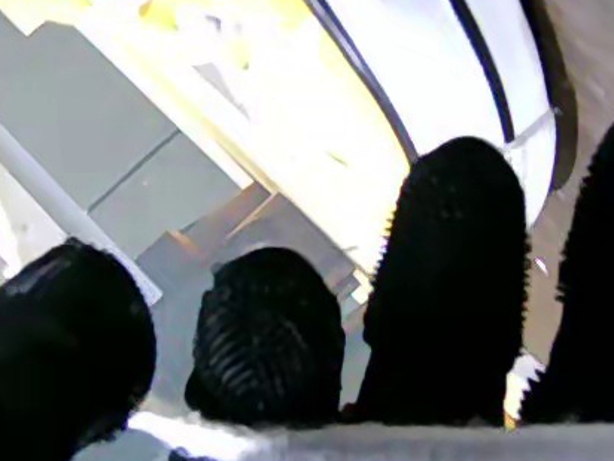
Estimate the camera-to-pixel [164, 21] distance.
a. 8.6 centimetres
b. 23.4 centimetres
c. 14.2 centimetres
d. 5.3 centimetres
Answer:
c
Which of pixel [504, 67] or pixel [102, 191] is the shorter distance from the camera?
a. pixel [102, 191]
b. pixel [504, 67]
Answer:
b
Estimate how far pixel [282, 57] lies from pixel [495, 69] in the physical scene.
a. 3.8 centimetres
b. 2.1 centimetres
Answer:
a
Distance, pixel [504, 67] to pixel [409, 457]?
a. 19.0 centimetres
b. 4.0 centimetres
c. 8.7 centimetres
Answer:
c
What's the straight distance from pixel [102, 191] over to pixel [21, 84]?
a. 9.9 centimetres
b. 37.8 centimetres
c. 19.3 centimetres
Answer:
a
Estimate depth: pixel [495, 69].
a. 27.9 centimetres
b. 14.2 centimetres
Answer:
b
